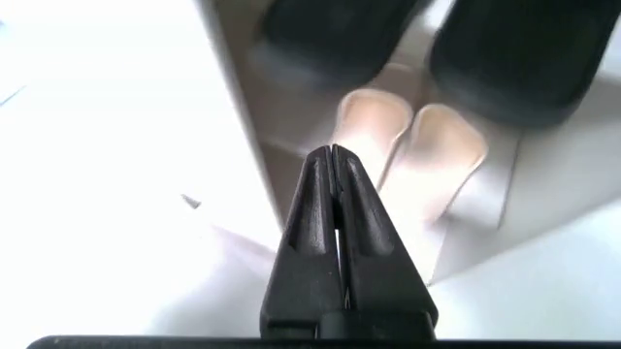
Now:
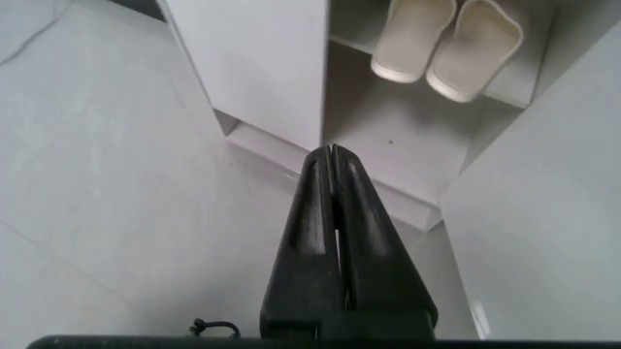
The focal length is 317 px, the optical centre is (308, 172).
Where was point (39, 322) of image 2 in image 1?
out of view
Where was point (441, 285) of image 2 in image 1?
out of view
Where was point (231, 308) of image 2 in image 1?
out of view
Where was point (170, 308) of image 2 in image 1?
out of view
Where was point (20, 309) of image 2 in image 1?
out of view
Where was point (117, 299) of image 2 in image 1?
out of view
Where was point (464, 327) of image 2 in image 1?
out of view
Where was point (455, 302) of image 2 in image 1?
out of view
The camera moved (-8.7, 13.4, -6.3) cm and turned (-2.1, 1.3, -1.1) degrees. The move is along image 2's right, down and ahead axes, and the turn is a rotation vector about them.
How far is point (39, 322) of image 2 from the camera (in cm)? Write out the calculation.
In image 1: out of view, so can't triangulate
Estimated depth: about 76.9 cm
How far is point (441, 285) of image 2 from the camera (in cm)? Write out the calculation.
In image 1: out of view, so can't triangulate
Estimated depth: about 72.4 cm
